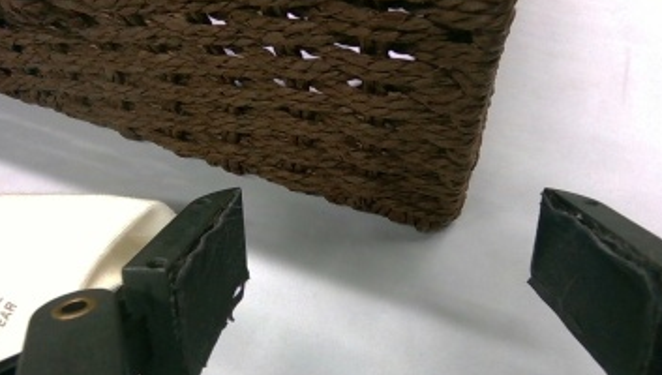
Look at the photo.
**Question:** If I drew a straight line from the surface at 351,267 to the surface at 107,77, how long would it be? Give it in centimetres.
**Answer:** 11.6 centimetres.

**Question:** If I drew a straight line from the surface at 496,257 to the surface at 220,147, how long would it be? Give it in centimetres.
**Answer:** 10.6 centimetres.

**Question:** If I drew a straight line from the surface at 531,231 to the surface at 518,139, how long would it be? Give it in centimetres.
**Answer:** 4.5 centimetres.

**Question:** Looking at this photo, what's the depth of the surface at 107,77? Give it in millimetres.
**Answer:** 158 millimetres.

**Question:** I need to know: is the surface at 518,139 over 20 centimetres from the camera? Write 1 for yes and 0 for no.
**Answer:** 0

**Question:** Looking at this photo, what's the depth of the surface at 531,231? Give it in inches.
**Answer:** 5.5 inches.

